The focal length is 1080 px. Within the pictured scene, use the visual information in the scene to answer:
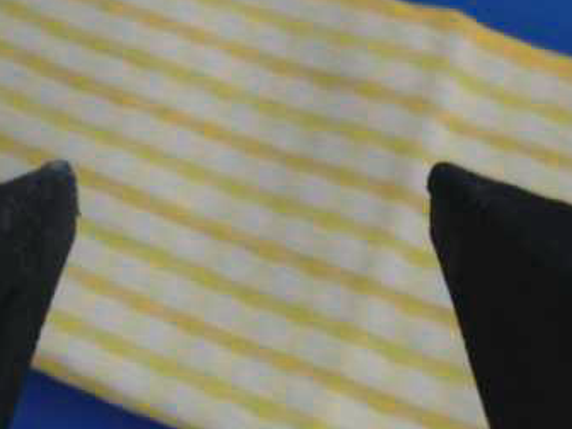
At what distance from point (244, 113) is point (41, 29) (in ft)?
0.211

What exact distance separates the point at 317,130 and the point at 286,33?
0.031 metres

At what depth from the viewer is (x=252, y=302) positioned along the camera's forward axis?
0.283m

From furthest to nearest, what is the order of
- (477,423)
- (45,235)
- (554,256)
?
1. (477,423)
2. (45,235)
3. (554,256)

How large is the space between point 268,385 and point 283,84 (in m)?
0.084

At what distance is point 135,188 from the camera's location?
292 mm

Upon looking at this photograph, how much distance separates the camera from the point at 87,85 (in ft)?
0.991

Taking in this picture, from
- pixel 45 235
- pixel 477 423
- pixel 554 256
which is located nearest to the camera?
pixel 554 256

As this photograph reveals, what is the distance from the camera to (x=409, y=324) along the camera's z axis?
0.282 m

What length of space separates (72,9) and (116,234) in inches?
2.77

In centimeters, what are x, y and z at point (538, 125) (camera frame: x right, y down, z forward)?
(7.0, -2.5, 30.1)

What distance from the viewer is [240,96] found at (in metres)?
0.302

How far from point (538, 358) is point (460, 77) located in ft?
0.589

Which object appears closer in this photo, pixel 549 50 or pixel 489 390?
pixel 489 390

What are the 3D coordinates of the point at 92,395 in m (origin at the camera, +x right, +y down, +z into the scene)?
(-0.049, 0.046, 0.277)

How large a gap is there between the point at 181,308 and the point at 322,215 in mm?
45

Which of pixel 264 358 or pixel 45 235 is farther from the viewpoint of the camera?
pixel 264 358

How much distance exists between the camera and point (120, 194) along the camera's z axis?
0.957ft

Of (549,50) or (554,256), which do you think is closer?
(554,256)

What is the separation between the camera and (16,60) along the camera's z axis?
0.304 meters

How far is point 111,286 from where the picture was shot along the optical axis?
11.16 inches

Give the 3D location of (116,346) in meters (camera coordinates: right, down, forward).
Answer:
(-0.043, 0.034, 0.278)

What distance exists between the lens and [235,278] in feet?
0.936
